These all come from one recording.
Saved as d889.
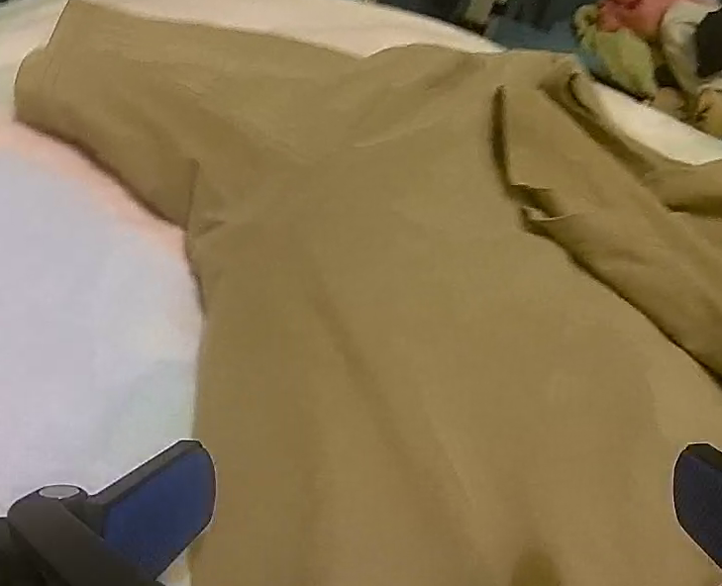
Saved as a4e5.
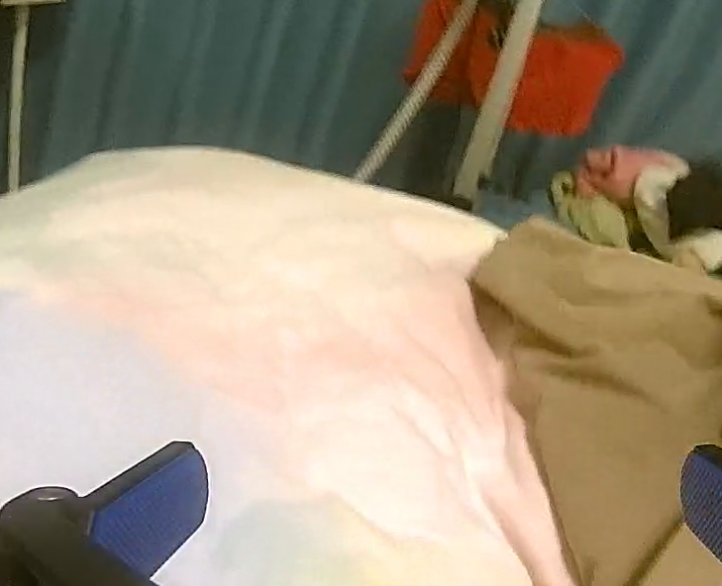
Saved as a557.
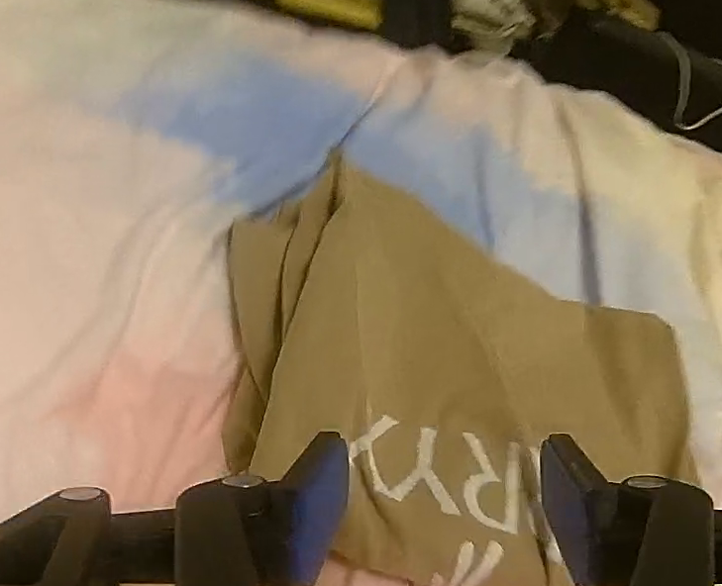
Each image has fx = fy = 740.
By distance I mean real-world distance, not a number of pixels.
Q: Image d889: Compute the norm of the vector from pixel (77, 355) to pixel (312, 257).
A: Approx. 91 mm.
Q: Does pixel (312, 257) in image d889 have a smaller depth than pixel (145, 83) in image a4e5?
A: Yes.
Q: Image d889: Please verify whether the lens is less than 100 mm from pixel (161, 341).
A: No.
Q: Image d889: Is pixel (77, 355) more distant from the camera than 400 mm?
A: No.
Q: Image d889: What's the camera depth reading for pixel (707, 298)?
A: Approx. 272 mm.
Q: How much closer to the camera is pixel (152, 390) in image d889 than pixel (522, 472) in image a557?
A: 111 mm.
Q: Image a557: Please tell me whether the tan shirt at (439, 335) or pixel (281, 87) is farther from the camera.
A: Pixel (281, 87).
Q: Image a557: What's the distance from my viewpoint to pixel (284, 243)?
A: Approx. 399 mm.
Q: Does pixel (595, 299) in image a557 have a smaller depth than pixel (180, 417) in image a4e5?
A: No.
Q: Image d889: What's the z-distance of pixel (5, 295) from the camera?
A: Approx. 234 mm.
